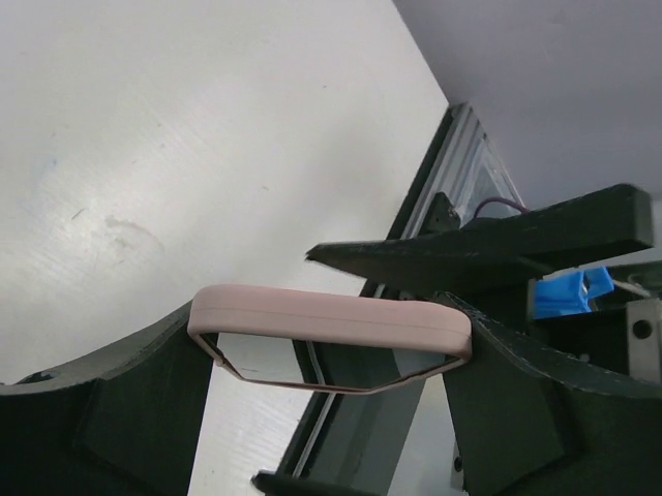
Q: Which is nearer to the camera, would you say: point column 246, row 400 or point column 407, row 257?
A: point column 407, row 257
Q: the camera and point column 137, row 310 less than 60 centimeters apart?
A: yes
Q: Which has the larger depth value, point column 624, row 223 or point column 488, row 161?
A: point column 488, row 161
